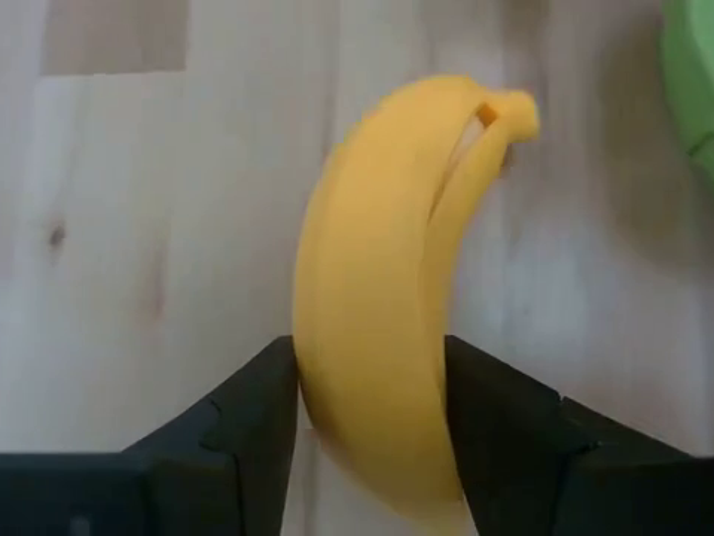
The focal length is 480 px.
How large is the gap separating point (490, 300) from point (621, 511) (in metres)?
0.07

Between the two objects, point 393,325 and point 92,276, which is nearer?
point 393,325

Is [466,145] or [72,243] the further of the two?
[72,243]

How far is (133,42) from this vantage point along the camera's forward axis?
0.14m

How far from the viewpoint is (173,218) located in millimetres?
128

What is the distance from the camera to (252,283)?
0.12 metres

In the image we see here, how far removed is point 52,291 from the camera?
0.13 m

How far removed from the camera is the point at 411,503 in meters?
0.09

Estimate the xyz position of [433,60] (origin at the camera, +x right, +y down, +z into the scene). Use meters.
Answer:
(0.020, -0.055, 0.130)

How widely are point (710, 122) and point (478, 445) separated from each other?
0.07 meters

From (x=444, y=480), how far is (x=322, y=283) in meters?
0.04

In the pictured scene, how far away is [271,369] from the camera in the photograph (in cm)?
8.5

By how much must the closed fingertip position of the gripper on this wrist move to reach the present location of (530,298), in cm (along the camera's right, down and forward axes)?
(3.9, -1.2, 0.9)

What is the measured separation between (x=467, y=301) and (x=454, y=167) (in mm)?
37

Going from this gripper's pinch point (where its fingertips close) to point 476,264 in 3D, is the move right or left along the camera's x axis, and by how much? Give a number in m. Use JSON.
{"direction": "right", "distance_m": 0.026}

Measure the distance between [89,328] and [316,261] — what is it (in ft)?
0.25

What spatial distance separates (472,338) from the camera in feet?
0.39

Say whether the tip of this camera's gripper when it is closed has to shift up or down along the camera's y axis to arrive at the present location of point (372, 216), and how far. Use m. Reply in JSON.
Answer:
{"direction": "up", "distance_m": 0.028}

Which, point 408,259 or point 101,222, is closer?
point 408,259

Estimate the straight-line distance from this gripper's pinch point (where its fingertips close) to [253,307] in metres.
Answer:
0.03

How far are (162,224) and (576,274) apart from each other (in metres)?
0.11

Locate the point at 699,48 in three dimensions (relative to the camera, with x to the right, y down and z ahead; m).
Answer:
(0.061, -0.039, 0.091)

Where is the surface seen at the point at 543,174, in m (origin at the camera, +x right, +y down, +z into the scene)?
(0.046, -0.023, 0.123)

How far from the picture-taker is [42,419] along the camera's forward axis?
122mm

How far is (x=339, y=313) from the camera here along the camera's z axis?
0.09 m
